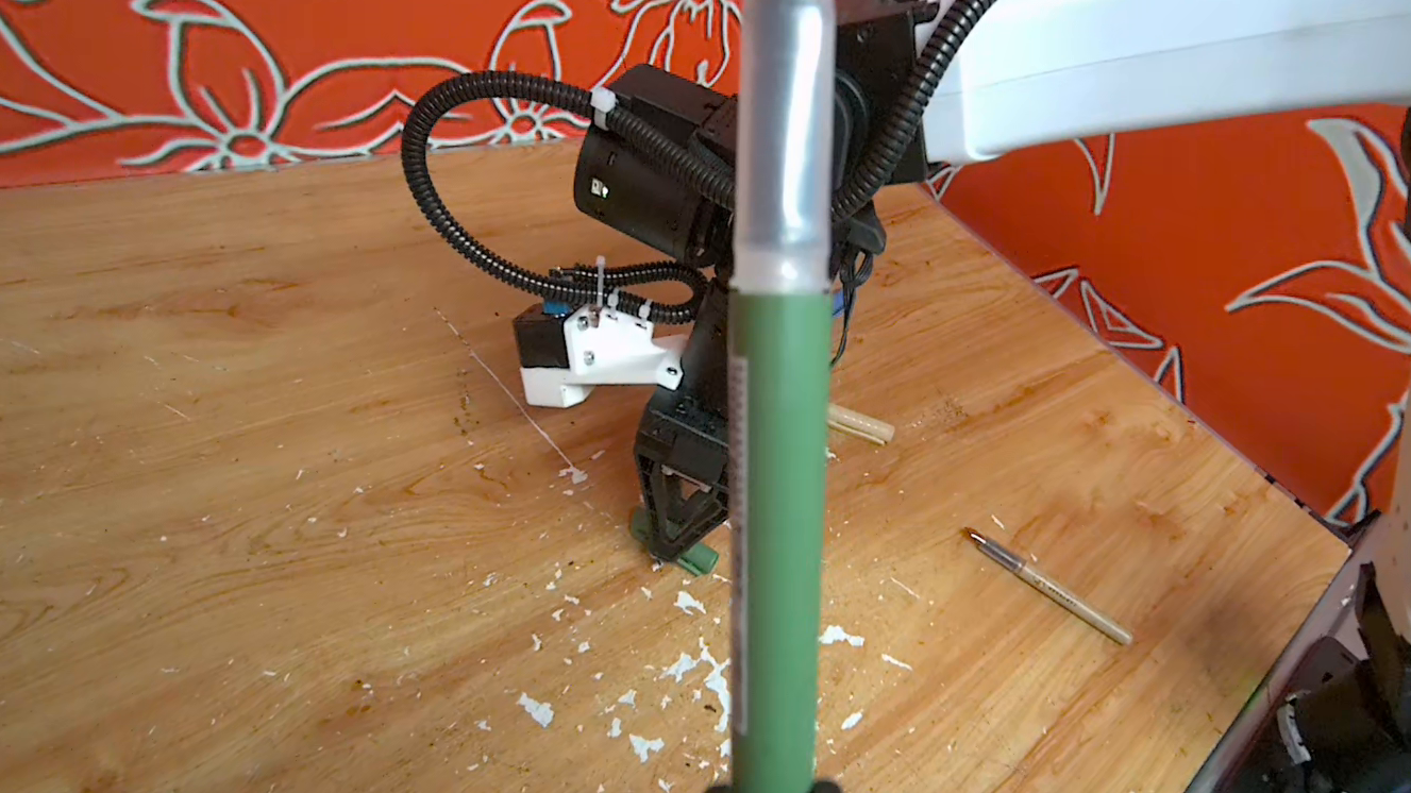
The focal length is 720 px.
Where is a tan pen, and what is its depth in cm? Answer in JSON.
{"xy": [1000, 555], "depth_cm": 49.7}
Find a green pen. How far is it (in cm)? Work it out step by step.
Pixel: (779, 324)
Edge pixels: (729, 397), (827, 400)
Size in the image = √((827 - 729)² + (400 - 397)²) = 98 px
Real size ≈ 1.1 cm
Depth = focal length · real size / size in the image = 720 · 1.1 / 98 = 8.1 cm
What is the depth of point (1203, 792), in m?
0.423
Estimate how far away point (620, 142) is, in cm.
31.4
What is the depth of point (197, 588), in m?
0.350
